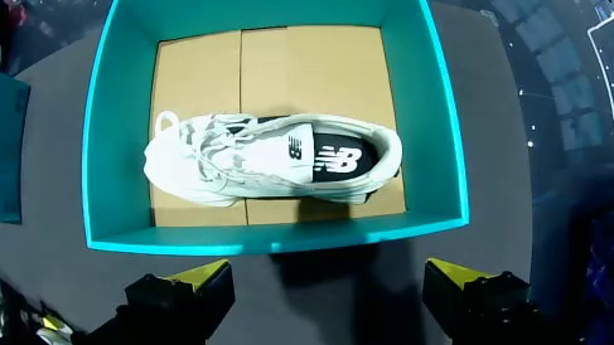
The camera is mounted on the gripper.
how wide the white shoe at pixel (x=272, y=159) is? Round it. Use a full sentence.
The breadth of the white shoe at pixel (x=272, y=159) is about 8 cm.
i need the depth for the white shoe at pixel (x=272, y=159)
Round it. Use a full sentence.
The z-distance from the camera to the white shoe at pixel (x=272, y=159) is 24 cm.
